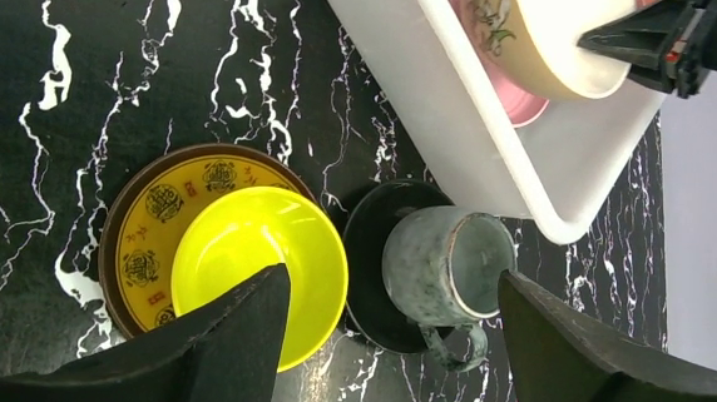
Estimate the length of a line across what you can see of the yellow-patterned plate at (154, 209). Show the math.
Actual span ≈ 12.9 cm
Edges: (104, 289), (262, 154)
Span in the image = √((262 − 104)² + (289 − 154)²) = 208 px
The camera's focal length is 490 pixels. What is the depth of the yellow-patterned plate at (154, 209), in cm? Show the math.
Depth = focal length × actual span ÷ span in the image = 490 × 12.9 ÷ 208 = 30.4 cm
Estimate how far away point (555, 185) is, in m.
0.443
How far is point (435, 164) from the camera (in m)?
0.440
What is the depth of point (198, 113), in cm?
33.1
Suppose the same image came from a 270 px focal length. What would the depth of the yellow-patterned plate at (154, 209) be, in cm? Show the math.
Depth = focal length × actual span ÷ span in the image = 270 × 12.9 ÷ 208 = 16.7 cm
